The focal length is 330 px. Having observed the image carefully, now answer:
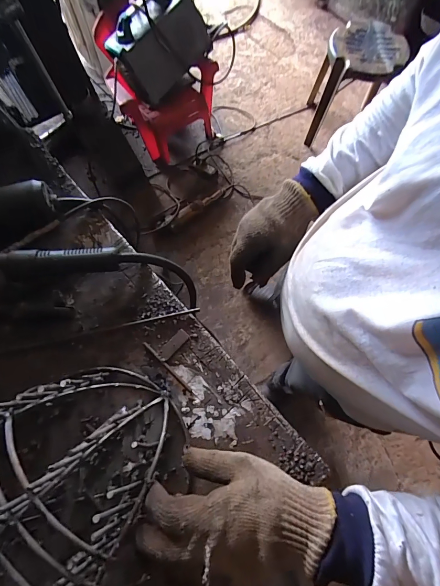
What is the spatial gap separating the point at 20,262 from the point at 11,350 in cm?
11.6

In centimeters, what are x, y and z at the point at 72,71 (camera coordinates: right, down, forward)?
(-55.9, -84.4, 123.3)

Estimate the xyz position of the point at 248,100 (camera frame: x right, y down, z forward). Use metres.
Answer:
(0.156, -1.045, 1.717)

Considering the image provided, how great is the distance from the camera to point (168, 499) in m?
0.30

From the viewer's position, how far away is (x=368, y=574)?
0.845 ft

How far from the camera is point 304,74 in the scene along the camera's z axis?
1.74 m

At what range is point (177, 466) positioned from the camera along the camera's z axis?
385mm

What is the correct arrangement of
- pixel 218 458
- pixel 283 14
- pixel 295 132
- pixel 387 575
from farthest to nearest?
pixel 283 14, pixel 295 132, pixel 218 458, pixel 387 575

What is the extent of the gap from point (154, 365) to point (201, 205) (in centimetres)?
113.9

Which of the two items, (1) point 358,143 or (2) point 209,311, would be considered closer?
(1) point 358,143

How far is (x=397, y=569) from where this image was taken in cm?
25.4

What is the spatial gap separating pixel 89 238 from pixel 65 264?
74 mm

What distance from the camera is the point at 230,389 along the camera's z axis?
407mm

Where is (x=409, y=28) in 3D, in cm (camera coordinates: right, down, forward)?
(102.0, -142.5, 164.0)

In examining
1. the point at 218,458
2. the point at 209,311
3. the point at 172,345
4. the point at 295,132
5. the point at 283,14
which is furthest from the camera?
the point at 283,14

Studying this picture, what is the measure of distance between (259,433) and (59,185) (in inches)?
18.41

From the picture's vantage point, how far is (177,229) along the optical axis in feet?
4.63

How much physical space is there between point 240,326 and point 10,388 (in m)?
0.97

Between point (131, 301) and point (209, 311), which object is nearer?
point (131, 301)

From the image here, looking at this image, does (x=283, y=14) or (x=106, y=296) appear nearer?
(x=106, y=296)

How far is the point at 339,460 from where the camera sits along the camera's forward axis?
1191 mm

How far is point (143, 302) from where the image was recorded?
450mm

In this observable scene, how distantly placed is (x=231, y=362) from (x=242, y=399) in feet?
0.15
